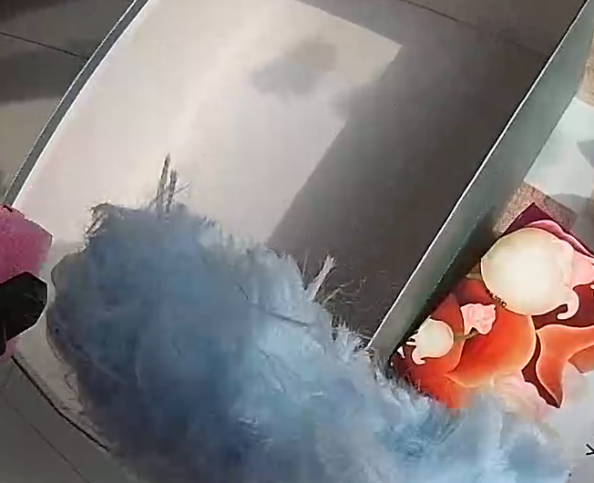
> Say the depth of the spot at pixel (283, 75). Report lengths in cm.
34.7 cm
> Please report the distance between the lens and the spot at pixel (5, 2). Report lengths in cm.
150.0 cm
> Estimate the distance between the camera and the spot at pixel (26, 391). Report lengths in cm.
107.3 cm
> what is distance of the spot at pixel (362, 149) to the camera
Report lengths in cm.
31.5 cm
